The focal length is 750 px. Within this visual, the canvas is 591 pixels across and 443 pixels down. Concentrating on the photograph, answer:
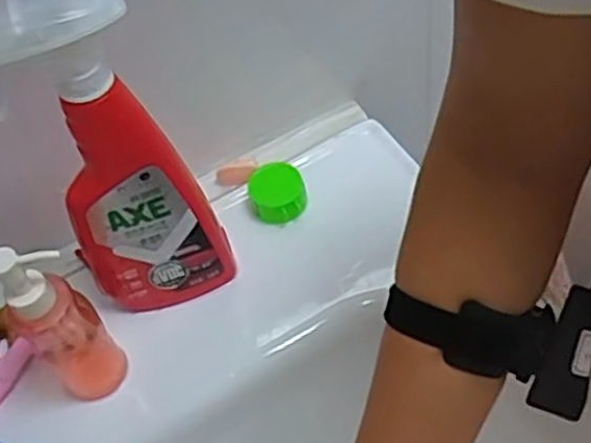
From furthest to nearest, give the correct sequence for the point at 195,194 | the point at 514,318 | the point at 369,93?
the point at 369,93, the point at 195,194, the point at 514,318

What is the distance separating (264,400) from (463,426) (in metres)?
0.192

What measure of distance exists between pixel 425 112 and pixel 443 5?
10.2 centimetres

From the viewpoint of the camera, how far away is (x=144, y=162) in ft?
1.548

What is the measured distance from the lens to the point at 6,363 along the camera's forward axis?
1.803 feet

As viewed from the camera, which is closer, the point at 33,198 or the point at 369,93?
the point at 33,198

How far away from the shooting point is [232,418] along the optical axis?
1.805 feet

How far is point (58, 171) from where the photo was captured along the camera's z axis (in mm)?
623

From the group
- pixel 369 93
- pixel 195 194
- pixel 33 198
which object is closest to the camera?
pixel 195 194

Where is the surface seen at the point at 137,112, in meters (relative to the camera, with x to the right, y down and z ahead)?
(-0.094, -0.064, 0.453)

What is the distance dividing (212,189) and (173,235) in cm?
12.1

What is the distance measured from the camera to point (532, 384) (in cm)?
40.1

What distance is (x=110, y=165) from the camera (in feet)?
1.520

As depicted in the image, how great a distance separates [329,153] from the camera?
0.654 meters

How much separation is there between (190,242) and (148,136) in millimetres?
103

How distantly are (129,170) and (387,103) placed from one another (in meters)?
0.330

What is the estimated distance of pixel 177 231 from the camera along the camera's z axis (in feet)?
1.728

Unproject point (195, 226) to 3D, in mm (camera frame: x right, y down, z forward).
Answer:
(-71, 4, 530)

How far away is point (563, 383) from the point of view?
39.1 centimetres

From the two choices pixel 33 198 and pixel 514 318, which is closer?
pixel 514 318

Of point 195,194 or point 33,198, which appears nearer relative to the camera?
point 195,194

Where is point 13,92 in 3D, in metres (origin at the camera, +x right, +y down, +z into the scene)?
(-0.153, -0.070, 0.414)

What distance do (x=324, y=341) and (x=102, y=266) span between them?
17.3 cm
